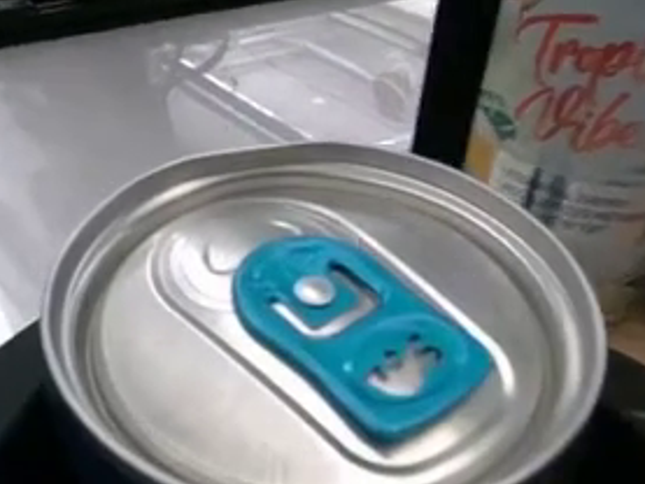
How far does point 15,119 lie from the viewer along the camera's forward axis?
366 mm

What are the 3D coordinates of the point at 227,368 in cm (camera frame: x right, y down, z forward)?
(-0.9, 1.1, 6.7)

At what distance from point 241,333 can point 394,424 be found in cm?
1.6

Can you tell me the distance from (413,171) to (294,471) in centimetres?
4.0

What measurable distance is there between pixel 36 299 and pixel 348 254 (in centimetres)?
20.8

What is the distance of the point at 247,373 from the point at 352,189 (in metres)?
0.03

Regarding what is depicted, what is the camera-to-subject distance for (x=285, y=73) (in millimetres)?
454

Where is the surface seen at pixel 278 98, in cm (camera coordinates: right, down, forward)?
(-2.6, -8.1, 42.0)

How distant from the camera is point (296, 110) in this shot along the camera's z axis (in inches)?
16.17

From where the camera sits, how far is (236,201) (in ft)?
0.27

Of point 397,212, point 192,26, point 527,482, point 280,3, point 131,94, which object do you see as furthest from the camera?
point 280,3

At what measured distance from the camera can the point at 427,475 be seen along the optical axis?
6.3 cm

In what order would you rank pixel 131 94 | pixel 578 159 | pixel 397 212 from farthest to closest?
1. pixel 131 94
2. pixel 578 159
3. pixel 397 212

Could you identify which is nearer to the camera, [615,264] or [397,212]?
[397,212]

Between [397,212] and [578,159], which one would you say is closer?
[397,212]

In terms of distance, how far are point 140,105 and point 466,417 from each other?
35.5 cm

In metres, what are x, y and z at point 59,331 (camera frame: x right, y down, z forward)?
(-0.024, 0.008, 0.068)

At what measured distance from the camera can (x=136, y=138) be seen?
1.190 feet

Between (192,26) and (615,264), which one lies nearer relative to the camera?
(615,264)

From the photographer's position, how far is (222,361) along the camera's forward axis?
68 mm

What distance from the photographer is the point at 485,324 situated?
7.7 centimetres

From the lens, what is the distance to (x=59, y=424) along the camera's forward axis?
69mm
